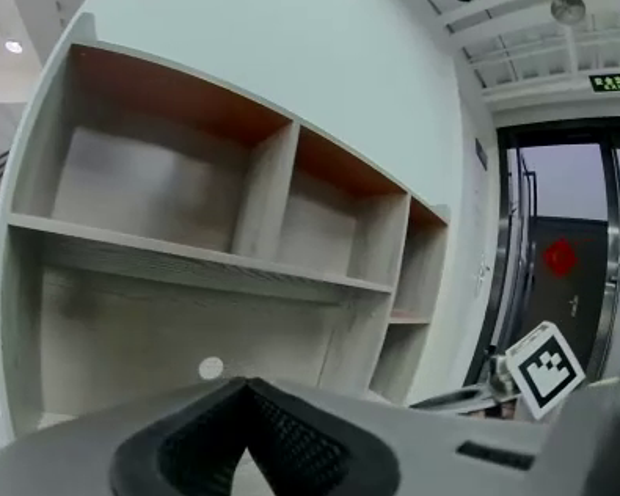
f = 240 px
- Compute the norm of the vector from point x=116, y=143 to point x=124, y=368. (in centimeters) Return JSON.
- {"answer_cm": 37.9}
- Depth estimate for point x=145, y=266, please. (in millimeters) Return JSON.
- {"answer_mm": 306}
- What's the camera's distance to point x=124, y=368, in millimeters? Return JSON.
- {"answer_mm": 290}
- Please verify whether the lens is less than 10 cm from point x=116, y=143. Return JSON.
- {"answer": false}
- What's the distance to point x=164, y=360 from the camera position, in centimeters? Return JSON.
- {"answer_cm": 33.6}
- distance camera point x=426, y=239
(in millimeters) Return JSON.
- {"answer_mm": 717}
